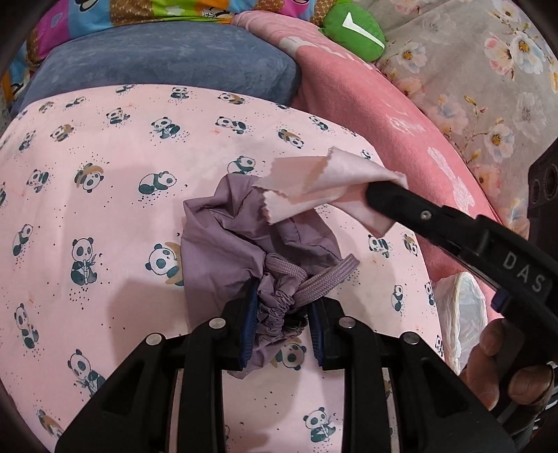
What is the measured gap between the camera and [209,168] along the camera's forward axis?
7.05 inches

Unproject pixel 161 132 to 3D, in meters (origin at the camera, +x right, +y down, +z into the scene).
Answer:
(-0.123, -0.096, 0.174)

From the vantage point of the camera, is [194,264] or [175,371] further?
[194,264]

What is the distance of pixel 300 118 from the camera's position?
286mm

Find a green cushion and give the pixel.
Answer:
[355, 31]

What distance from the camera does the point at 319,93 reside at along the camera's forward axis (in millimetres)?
467

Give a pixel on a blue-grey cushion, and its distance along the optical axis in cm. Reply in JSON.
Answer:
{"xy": [167, 66], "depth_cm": 27.2}

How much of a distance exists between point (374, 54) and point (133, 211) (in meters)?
1.197

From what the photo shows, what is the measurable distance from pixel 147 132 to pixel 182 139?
0.040 metres

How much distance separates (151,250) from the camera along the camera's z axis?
12.9cm

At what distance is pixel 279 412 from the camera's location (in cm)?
11.3

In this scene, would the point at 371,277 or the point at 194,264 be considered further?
the point at 371,277

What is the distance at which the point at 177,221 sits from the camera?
147 mm

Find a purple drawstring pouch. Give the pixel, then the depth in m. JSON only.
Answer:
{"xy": [237, 244], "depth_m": 0.118}

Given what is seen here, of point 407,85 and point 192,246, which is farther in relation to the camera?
point 407,85

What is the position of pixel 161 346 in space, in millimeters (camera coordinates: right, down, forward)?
(-45, 43, 61)

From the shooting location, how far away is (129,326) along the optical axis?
0.100 metres

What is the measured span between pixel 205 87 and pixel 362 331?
0.497 metres

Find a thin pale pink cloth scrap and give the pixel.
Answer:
(314,184)

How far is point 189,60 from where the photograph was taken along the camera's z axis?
29.9 centimetres

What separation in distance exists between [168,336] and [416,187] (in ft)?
1.512
